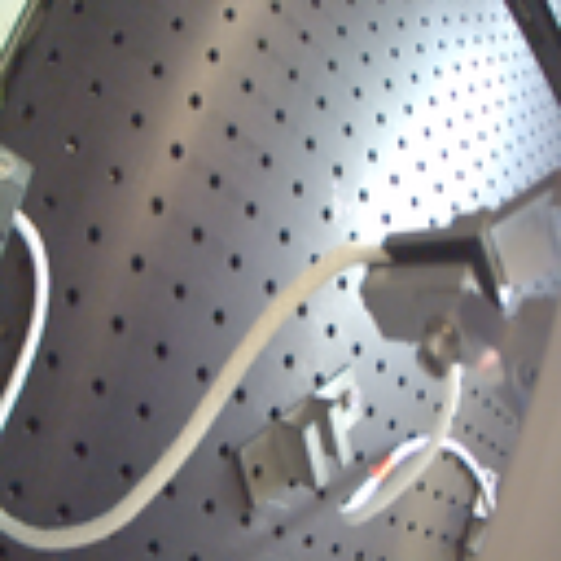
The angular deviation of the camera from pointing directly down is 34°.
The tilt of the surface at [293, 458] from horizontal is 89°.
